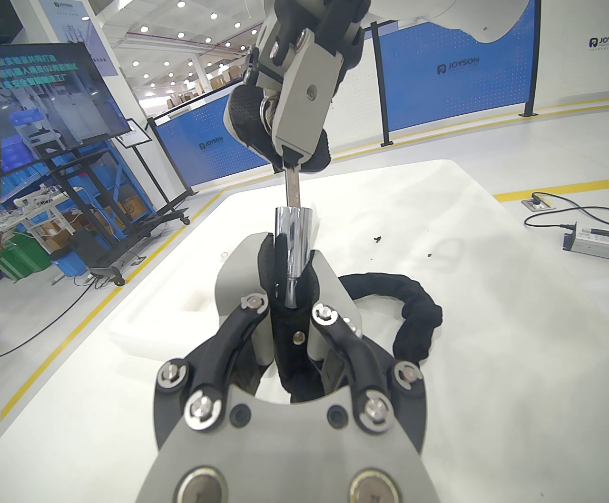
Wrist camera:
Compute the depth of the display screen at <53, 95> in camera coordinates.
(a) 1.55 metres
(b) 2.76 metres

(a) 1.55 metres

Report the depth value at the spot at <358, 232>.
(a) 0.37 metres
(b) 0.68 metres

(a) 0.37 metres

Tell me the distance between the display screen at <53, 95> and the spot at <164, 52>.
(a) 3.52 metres
(b) 6.09 metres

(a) 3.52 metres

